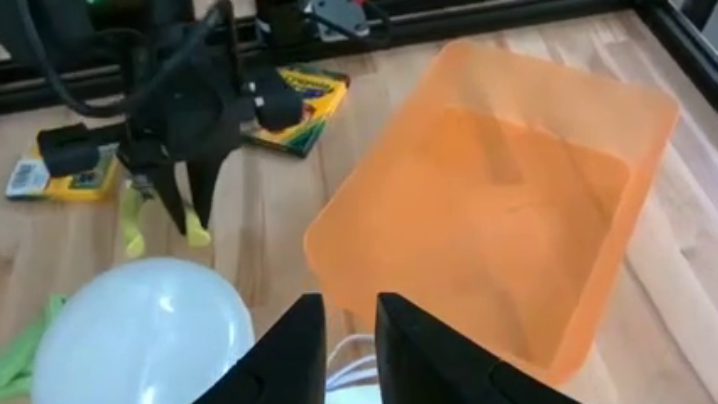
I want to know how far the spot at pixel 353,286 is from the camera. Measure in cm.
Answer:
41.8 centimetres.
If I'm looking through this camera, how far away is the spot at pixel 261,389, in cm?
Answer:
6.6 centimetres.
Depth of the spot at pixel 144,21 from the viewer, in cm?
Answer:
31.2 centimetres.
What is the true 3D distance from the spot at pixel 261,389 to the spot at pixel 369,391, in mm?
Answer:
287 millimetres.
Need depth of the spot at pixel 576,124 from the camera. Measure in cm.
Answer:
49.0 centimetres.
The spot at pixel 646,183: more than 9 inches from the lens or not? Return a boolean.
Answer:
True
